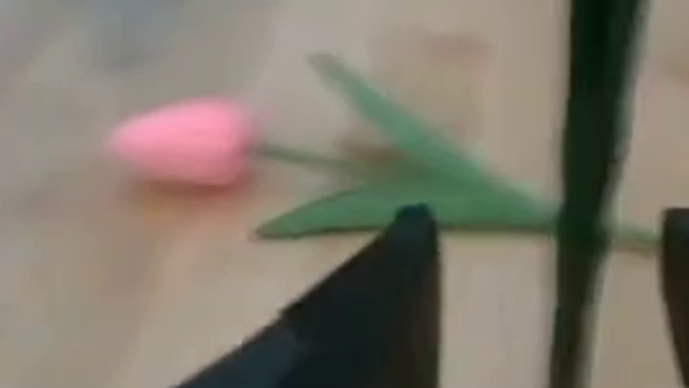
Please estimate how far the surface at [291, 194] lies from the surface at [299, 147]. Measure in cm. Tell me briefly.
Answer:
2.3 centimetres
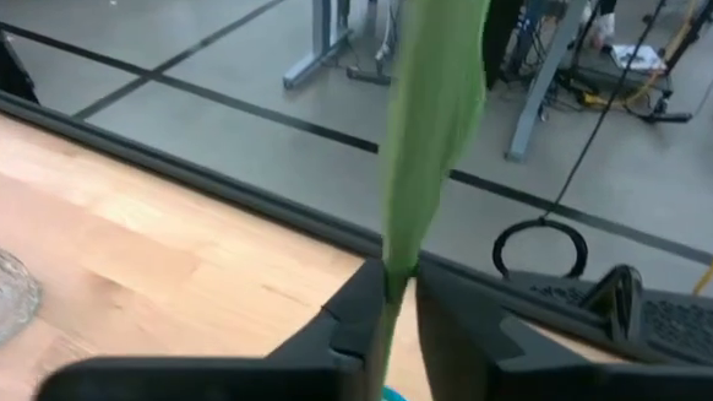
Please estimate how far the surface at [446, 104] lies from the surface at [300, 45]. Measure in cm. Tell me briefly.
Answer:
248.4 centimetres
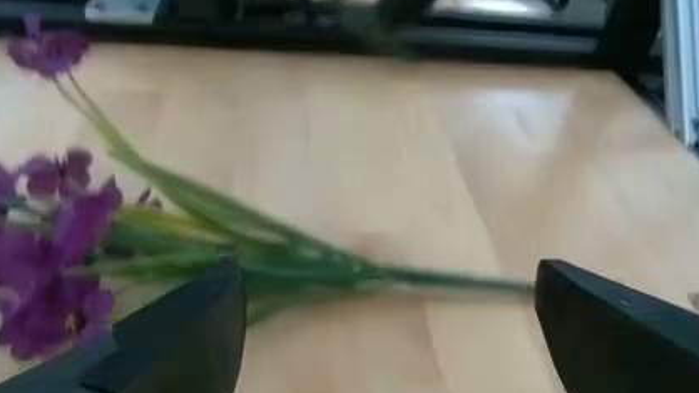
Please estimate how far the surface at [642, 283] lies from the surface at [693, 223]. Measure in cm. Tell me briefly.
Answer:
7.7 centimetres
